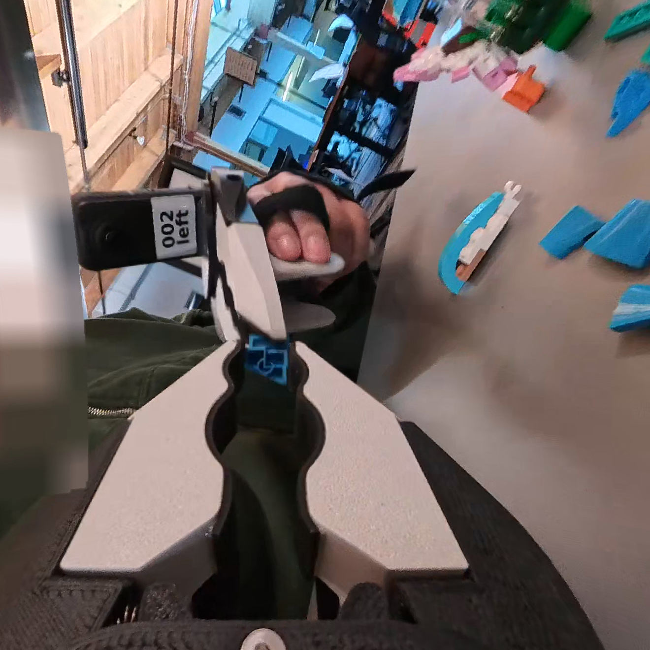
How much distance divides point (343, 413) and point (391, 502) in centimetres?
2.8

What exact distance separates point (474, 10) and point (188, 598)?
0.278 metres

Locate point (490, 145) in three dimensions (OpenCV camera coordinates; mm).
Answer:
(96, -104, 275)

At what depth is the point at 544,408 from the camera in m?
0.132

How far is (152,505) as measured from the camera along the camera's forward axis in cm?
6.6

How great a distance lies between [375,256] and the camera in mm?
460

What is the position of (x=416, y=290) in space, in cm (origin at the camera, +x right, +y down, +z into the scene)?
(5.7, -2.0, 27.8)

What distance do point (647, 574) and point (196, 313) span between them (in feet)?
1.403

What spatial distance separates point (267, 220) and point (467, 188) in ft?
0.435

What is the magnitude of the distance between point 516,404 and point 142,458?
0.406 ft

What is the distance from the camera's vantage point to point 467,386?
176 millimetres

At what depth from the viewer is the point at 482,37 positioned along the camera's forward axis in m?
0.231

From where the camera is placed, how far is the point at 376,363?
0.284m

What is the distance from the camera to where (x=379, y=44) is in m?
4.280

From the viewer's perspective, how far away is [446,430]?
0.173m

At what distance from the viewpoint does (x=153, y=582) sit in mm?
55

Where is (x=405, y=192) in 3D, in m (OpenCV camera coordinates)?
(0.072, -0.121, 0.416)
